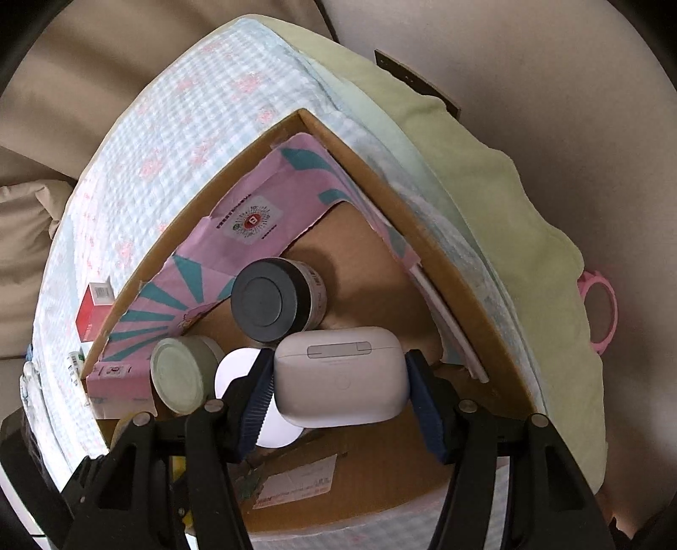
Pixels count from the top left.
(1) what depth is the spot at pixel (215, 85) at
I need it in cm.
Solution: 23.9
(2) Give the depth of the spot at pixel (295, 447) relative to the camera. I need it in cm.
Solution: 18.0
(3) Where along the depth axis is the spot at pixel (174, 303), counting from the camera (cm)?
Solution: 16.5
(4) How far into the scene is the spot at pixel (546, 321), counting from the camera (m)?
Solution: 0.154
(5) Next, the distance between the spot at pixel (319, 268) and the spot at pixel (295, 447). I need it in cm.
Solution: 14.6
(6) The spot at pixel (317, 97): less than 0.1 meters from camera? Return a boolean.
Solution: false
